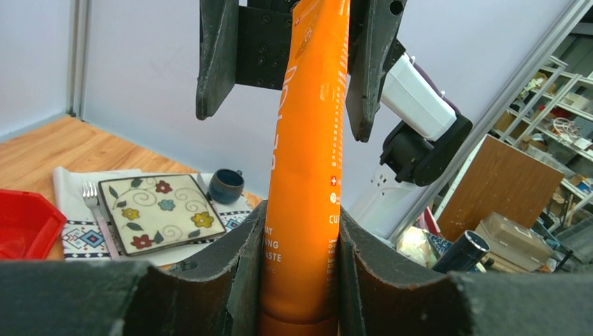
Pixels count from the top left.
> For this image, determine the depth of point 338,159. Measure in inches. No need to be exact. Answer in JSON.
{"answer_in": 4}
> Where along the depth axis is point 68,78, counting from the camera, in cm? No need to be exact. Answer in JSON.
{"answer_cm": 79}
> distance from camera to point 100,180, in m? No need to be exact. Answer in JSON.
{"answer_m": 0.66}
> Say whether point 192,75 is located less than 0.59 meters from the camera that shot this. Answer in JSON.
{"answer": false}
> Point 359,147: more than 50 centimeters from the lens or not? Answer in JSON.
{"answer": true}
